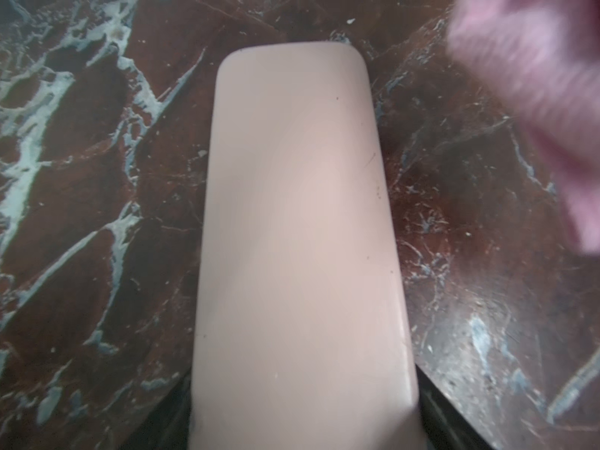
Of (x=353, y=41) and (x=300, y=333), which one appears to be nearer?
(x=300, y=333)

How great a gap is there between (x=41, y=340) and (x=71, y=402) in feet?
0.099

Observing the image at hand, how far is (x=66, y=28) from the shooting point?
17.7cm

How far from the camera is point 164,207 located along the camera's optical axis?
13.0 cm

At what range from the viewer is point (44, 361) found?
11.1 centimetres

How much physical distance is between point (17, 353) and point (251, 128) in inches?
5.46

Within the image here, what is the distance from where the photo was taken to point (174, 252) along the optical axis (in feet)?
0.402

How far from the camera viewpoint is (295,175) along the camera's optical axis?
0.095m

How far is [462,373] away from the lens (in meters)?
0.099

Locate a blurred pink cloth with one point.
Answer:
(582, 128)

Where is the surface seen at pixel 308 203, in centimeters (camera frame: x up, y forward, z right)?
(0.8, 9.2, 0.3)

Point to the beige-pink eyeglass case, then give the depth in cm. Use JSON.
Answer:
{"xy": [298, 233], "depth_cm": 8.8}

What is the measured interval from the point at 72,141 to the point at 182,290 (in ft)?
0.363

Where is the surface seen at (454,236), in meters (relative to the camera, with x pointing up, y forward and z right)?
(-0.005, 0.117, 0.072)

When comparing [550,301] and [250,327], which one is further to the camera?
[550,301]

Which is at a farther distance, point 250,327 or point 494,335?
point 494,335

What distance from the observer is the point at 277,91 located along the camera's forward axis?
4.26 inches

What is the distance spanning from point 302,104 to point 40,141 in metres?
0.158

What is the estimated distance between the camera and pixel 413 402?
72 millimetres
